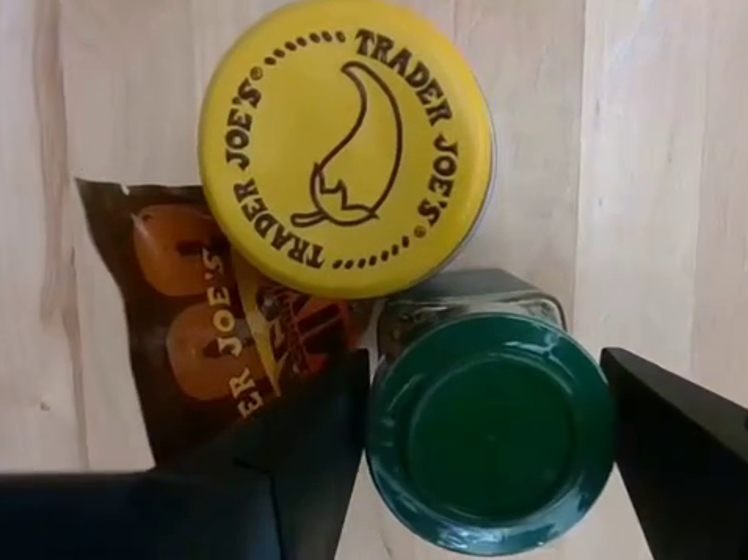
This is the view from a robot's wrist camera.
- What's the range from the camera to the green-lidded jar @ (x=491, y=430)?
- About 86 mm.
